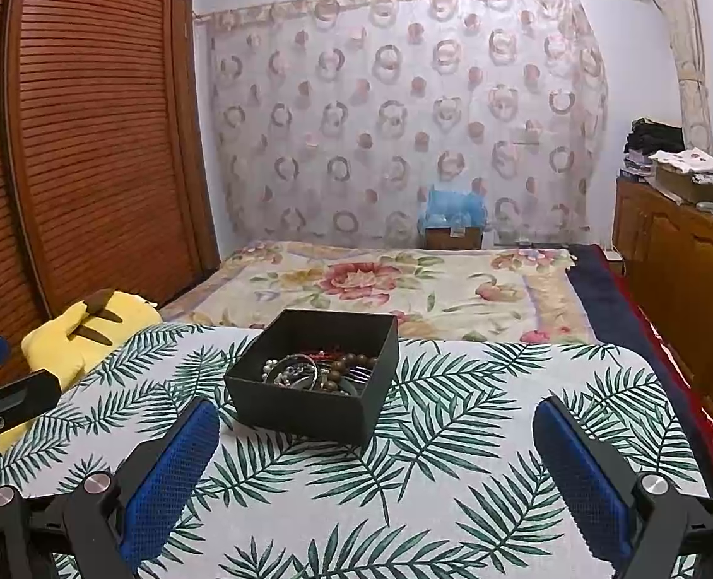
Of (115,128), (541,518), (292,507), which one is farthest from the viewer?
(115,128)

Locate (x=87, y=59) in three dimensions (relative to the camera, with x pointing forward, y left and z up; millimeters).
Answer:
(784, 799, 671)

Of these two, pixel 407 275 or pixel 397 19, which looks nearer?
pixel 407 275

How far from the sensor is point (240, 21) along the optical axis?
1884 millimetres

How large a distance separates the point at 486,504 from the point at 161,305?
1.291 metres

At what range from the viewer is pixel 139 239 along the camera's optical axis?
1.142 metres

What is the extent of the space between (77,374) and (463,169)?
6.641 ft

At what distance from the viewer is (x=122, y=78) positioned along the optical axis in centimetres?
95.4

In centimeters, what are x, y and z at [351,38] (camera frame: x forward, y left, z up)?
(184.8, 4.3, 139.8)

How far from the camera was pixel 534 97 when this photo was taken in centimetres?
176.1

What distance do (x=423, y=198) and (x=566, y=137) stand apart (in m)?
0.908

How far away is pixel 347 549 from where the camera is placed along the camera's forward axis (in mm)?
220

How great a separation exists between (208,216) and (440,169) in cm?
144.0

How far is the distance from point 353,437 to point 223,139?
92.31 inches

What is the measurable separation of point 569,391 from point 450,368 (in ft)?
0.416

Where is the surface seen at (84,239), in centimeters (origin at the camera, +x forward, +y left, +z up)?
(90.1, 77.4, 14.1)

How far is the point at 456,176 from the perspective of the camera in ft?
6.799

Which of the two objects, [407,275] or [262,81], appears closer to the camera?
[407,275]

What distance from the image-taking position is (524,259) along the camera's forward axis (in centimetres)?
134.9

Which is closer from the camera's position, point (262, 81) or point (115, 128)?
point (115, 128)

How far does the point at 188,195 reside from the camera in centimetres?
139.7

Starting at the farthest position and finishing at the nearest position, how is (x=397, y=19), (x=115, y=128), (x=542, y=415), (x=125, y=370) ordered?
1. (x=397, y=19)
2. (x=115, y=128)
3. (x=125, y=370)
4. (x=542, y=415)

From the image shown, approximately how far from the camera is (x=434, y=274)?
1.320 m
